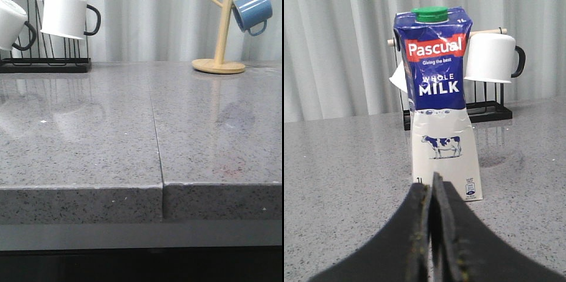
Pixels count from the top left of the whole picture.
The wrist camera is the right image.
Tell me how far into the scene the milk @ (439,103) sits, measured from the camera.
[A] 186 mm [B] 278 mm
B
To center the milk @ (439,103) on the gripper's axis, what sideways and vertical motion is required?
Right: 11 mm / up: 1 mm.
